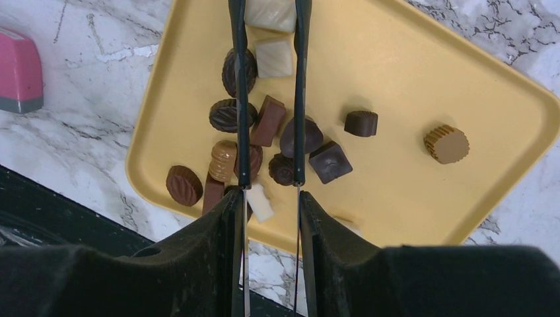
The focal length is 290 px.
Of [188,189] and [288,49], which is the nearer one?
[288,49]

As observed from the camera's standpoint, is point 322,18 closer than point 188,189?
Yes

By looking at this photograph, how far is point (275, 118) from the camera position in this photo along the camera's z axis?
208 mm

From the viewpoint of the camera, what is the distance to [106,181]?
24.9 centimetres

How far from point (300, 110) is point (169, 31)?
111mm

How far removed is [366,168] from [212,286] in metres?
0.195

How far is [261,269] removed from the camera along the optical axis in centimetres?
29.7

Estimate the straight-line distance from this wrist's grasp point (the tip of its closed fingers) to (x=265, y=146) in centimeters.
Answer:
9.3

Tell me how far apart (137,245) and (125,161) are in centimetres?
10.0

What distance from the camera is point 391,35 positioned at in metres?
0.203

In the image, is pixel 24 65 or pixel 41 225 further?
pixel 41 225

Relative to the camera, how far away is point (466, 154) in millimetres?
224

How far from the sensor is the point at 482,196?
262 mm

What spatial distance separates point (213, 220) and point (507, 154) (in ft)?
0.867

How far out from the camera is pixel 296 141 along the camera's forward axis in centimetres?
14.9

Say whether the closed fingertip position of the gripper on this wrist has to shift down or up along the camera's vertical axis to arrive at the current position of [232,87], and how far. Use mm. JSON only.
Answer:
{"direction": "up", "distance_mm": 70}

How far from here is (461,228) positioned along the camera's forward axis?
10.73 inches

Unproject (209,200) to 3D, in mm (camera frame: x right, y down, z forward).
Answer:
(-59, 33, 233)

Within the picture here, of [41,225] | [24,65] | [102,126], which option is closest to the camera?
[24,65]

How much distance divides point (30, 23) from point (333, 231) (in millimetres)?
247

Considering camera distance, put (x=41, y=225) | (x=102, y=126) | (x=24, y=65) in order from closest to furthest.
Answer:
(x=24, y=65), (x=102, y=126), (x=41, y=225)

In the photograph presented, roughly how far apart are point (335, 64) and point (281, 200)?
12.4 cm

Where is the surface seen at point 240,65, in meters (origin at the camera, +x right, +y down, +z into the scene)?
(-0.023, -0.052, 0.158)

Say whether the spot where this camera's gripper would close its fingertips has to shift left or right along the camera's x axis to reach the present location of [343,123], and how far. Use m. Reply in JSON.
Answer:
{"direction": "right", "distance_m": 0.055}

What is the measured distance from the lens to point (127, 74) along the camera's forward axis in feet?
0.696

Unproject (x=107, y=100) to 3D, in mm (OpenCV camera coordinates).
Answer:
(-135, -46, 220)

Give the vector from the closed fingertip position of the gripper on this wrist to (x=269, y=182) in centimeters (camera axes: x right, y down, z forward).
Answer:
(-0.6, 0.1, 10.2)
